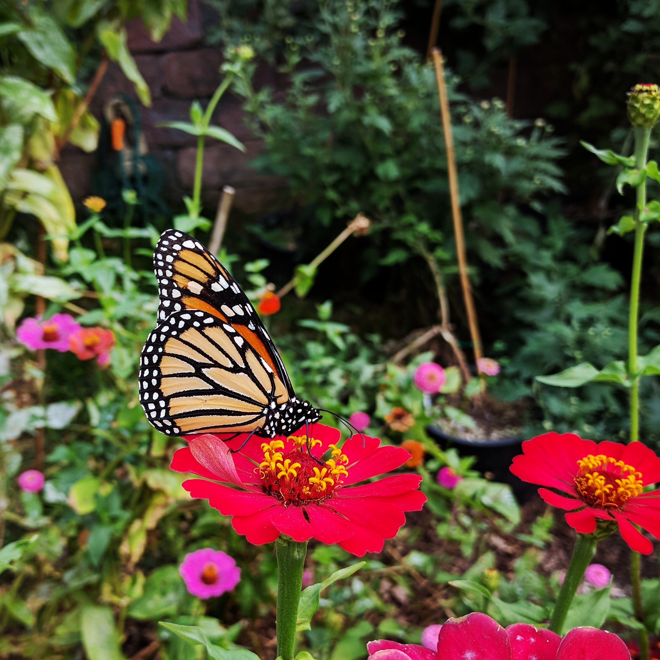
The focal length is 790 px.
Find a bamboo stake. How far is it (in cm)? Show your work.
Pixel: (456, 208)
Opposite edges: (436, 47), (483, 388)
Apparent size = sqrt((483 - 436)^2 + (388 - 47)^2) = 344 px
Real size: about 43.5 cm
Depth = focal length * real size / apparent size = 790 * 43.5 / 344 = 99.9 cm
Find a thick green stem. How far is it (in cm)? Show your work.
Pixel: (635, 282)
Opposite edges: (632, 440), (640, 126)
Apparent size = sqrt((640 - 632)^2 + (440 - 126)^2) = 314 px
Real size: about 16.9 cm
Depth = focal length * real size / apparent size = 790 * 16.9 / 314 = 42.5 cm
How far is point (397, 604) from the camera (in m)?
0.788
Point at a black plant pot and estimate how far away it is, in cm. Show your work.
Pixel: (490, 459)
Opposite edges: (431, 425), (538, 487)
Apparent size = sqrt((538 - 431)^2 + (487 - 425)^2) = 124 px
Real size: about 15.6 cm
Depth = focal length * real size / apparent size = 790 * 15.6 / 124 = 99.4 cm
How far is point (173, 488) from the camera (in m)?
0.625
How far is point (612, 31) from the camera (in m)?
1.206
